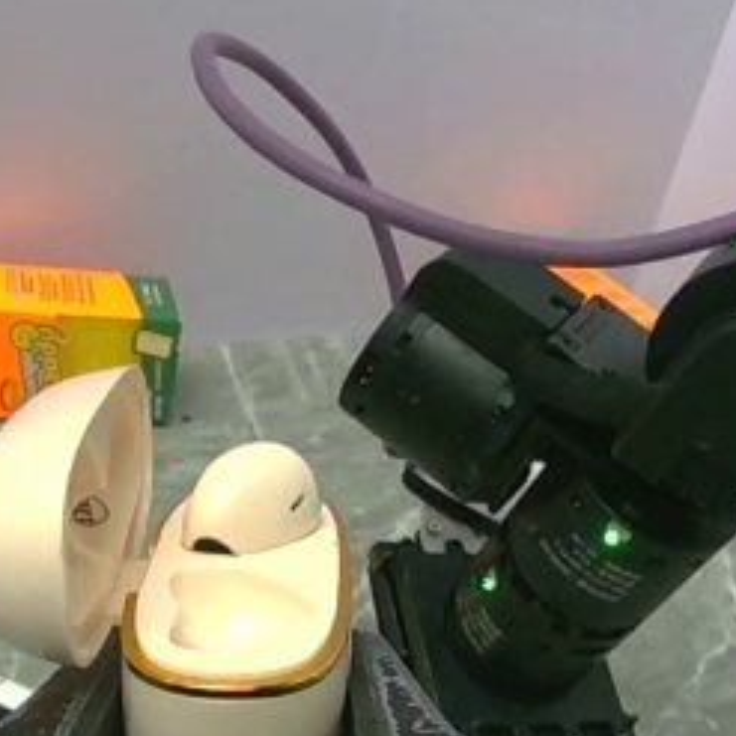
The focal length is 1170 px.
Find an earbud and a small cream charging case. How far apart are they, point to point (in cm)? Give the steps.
Earbud: pixel (257, 499), depth ≈ 13.4 cm
Small cream charging case: pixel (236, 642), depth ≈ 11.6 cm
Offset in the image plane ≈ 1.4 cm
Depth offset = 13.4 - 11.6 = 1.8 cm
Total distance = √(offset in the image plane² + depth offset²) = √(1.4² + 1.8²) = 2.3 cm
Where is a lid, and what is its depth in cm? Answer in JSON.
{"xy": [52, 499], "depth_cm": 11.1}
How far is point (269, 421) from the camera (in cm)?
75.4
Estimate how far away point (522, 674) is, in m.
0.391
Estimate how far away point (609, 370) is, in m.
0.327
